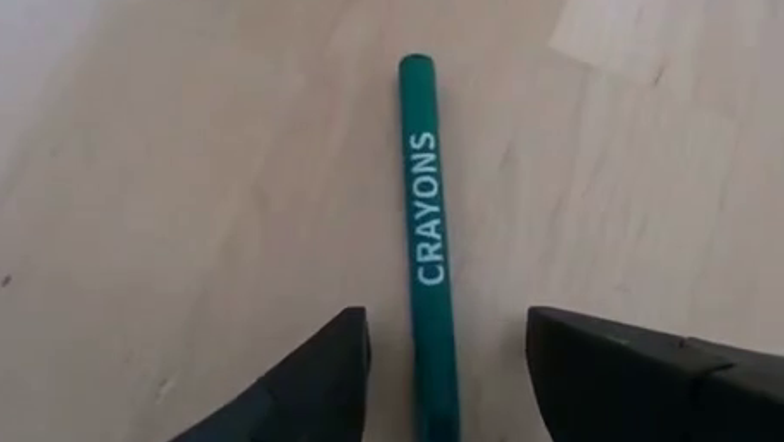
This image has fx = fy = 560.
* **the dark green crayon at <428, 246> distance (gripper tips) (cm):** 2
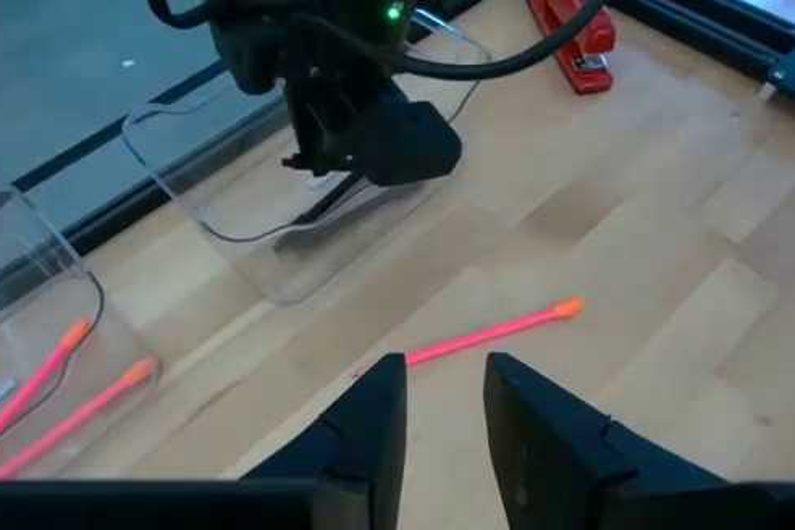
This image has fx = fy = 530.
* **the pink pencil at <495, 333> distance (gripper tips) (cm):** 30
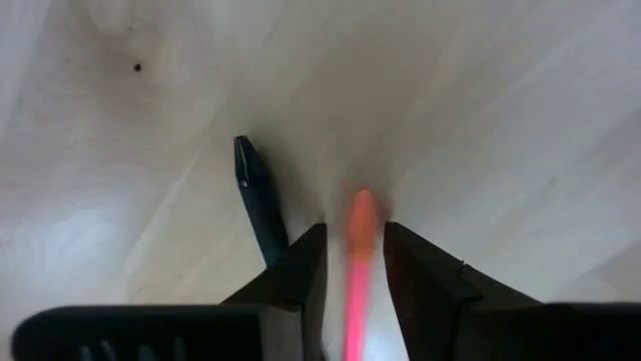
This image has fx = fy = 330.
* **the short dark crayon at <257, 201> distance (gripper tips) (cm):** 3
